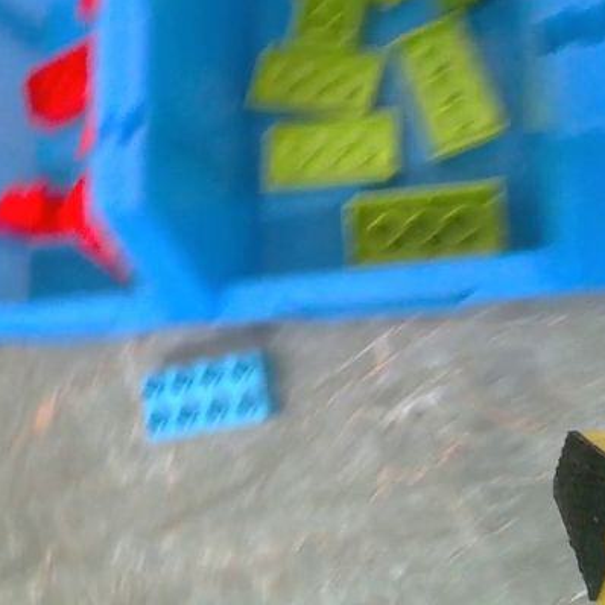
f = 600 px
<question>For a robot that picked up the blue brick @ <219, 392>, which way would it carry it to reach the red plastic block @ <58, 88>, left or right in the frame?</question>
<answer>left</answer>
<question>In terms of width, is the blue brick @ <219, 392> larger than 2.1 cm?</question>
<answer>yep</answer>
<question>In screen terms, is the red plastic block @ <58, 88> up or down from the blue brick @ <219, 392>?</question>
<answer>up</answer>
